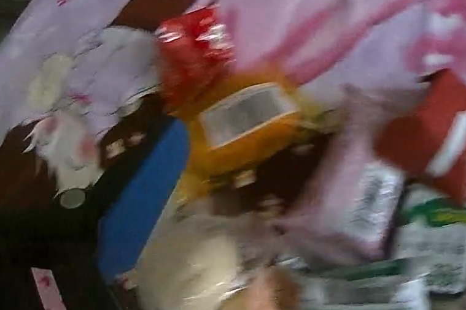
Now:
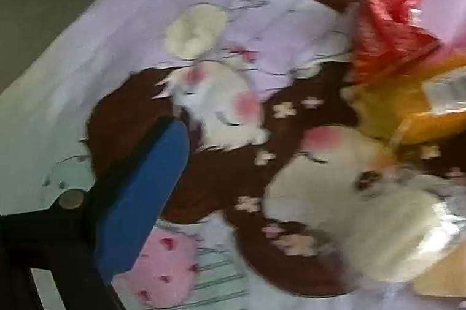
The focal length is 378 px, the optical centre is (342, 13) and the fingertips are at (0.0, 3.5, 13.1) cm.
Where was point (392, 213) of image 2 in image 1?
[167, 254]
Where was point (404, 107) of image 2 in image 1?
[191, 140]
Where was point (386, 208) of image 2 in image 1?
[164, 248]
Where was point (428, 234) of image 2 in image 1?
[200, 275]
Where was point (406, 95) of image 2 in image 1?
[190, 127]
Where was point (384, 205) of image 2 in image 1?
[162, 245]
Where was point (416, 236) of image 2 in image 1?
[189, 277]
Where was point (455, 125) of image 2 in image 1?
[253, 150]
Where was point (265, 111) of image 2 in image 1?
[101, 152]
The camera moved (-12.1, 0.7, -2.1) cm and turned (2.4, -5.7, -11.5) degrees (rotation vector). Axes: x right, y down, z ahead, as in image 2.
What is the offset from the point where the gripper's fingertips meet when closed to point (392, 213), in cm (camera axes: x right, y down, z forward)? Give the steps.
Same point in image 1: (167, 254)
Lens distortion: too large to triangulate
Estimated depth ~ 16.9 cm
Right of the camera ~ 2.5 cm
Down from the camera ~ 10.0 cm
Offset = (right, down, depth) - fingertips = (2.5, 10.0, 16.9) - (0.0, 3.5, 13.1) = (2.5, 6.5, 3.8) cm
Between the fingers? no
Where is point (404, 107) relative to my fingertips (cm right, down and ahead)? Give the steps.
Same point in image 1: (191, 140)
Lens distortion: too large to triangulate
Estimated depth ~ 22.1 cm
Right of the camera ~ 3.7 cm
Down from the camera ~ 5.7 cm
Offset = (right, down, depth) - fingertips = (3.7, 5.7, 22.1) - (0.0, 3.5, 13.1) = (3.7, 2.2, 9.0) cm
Between the fingers? no
